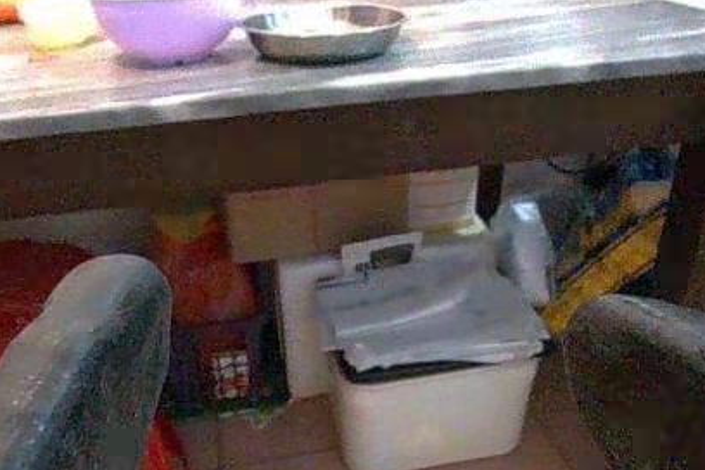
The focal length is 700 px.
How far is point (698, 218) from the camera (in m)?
0.743
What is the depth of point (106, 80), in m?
0.602
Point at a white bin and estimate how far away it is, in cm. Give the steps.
Location: (403, 425)
Edges: (338, 419), (525, 416)
Span in the image = √((525 - 338)² + (419 - 416)²) = 187 px
Actual span ≈ 30.5 cm
Distance from the camera = focal length × actual span / span in the image = 700 × 30.5 / 187 = 114.2 cm
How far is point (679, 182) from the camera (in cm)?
76.5
